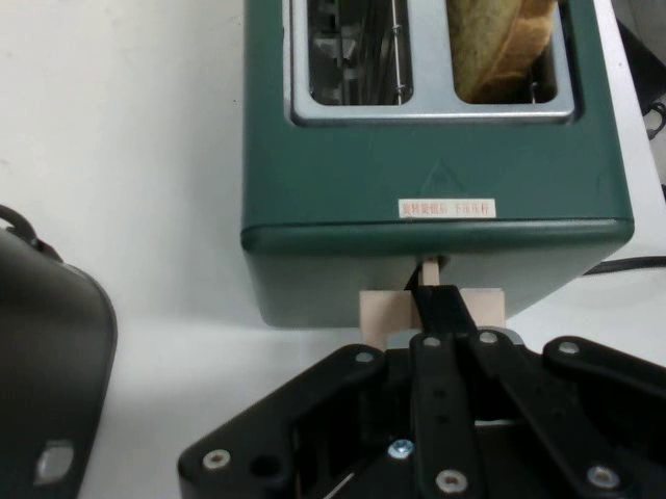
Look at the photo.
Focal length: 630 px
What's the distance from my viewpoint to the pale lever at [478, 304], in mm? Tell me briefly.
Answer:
The depth is 209 millimeters.
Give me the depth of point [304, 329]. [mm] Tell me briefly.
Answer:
Estimated at 334 millimeters.
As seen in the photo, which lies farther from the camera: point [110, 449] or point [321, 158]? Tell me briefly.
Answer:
point [110, 449]
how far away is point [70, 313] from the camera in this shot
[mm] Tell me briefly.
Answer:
The camera is 277 millimeters from point [70, 313].
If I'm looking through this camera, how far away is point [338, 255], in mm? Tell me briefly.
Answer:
195 millimeters.
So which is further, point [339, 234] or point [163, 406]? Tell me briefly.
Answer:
Point [163, 406].
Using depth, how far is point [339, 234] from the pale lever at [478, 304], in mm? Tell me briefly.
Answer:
Roughly 55 millimeters in a straight line.
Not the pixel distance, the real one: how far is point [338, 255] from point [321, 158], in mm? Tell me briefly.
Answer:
The distance is about 31 millimeters.
